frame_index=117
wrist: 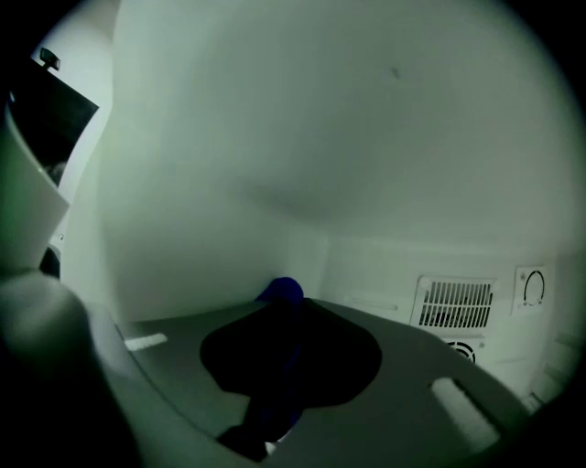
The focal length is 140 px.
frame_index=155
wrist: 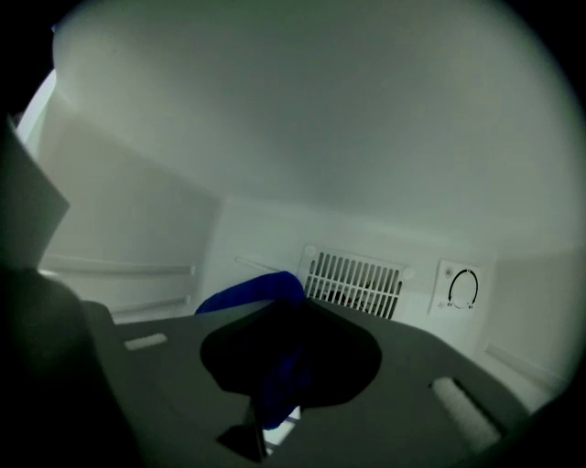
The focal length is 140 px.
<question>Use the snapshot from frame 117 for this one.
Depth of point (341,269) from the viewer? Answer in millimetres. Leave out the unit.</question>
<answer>156</answer>
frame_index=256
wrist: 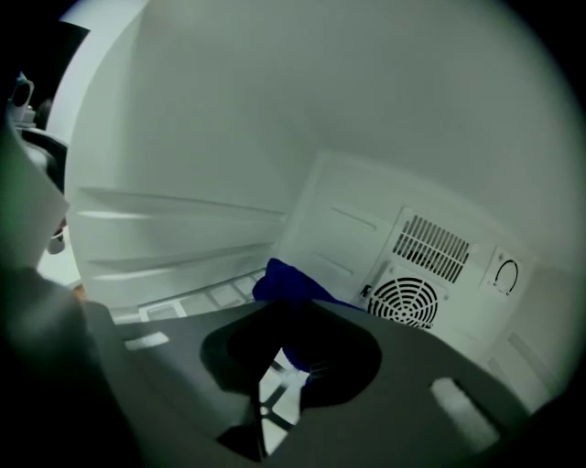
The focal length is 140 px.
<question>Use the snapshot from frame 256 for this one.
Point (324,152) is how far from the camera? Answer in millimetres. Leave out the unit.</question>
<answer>157</answer>
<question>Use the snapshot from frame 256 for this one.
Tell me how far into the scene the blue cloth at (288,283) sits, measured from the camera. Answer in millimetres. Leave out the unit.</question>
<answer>115</answer>
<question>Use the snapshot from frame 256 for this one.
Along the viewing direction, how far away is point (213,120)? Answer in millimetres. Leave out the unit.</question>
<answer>63</answer>
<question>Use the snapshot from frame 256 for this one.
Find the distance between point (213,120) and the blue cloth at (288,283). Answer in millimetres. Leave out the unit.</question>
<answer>132</answer>
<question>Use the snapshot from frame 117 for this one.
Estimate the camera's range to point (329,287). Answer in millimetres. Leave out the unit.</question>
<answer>158</answer>
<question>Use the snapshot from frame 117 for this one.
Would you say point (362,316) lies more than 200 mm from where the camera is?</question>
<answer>no</answer>
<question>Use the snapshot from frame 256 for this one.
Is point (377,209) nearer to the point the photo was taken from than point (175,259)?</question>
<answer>no</answer>
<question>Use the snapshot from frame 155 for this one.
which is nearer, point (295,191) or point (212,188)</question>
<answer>point (295,191)</answer>
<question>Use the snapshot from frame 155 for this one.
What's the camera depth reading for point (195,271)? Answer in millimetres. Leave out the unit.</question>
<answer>145</answer>
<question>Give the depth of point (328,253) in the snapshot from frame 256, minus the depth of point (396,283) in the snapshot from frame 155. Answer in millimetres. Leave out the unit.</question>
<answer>61</answer>
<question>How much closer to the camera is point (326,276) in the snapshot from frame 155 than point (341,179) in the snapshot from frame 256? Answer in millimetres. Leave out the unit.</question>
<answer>33</answer>
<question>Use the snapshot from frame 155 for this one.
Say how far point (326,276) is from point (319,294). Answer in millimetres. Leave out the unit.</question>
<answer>18</answer>
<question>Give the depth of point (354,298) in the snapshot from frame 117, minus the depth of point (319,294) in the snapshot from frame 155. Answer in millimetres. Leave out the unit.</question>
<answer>21</answer>
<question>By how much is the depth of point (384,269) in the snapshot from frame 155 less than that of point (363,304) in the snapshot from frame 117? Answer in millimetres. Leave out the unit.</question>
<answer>25</answer>
